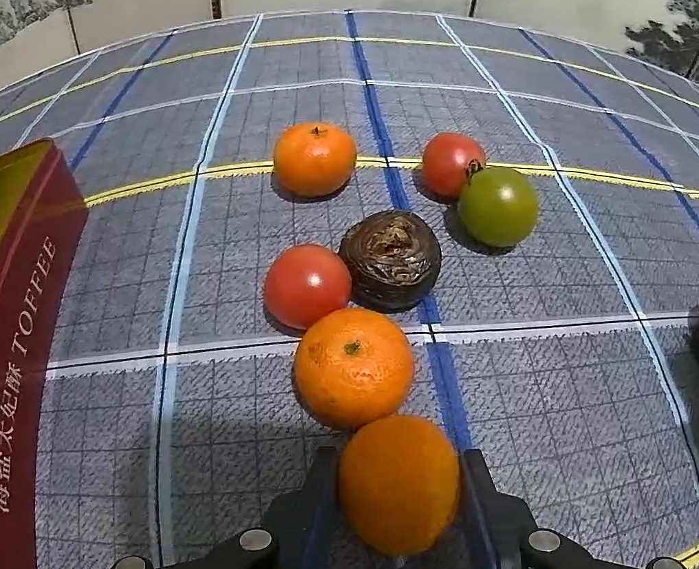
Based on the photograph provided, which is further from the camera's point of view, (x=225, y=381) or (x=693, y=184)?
(x=693, y=184)

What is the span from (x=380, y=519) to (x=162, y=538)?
7.5 cm

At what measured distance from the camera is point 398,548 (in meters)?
0.092

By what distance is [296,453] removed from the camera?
0.128 meters

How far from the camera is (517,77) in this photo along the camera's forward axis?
31.7 cm

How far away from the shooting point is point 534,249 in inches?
7.27

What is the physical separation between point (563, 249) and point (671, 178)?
0.528 ft

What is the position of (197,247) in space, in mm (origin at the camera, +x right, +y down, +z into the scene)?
(-69, -18, 184)

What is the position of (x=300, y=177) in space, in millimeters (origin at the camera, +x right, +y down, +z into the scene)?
(-22, -49, 186)

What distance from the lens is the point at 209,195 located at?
206mm

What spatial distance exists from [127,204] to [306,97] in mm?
138

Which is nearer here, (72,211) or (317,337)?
(317,337)

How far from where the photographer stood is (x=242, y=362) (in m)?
0.148

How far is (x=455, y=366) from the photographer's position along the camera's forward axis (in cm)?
14.7

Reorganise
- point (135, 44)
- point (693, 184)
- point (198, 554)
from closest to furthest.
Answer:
point (198, 554)
point (693, 184)
point (135, 44)

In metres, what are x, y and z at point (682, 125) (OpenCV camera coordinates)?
(0.336, -0.186, 0.318)

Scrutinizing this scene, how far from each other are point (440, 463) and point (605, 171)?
23.2cm

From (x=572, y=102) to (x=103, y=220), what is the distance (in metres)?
0.350

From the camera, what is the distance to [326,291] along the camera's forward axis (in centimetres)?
13.9

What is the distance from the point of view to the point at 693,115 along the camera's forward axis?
349 mm

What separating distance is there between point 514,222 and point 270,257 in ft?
0.339

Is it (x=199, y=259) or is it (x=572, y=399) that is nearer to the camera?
(x=572, y=399)

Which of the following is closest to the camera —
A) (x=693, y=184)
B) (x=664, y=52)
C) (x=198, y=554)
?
(x=198, y=554)
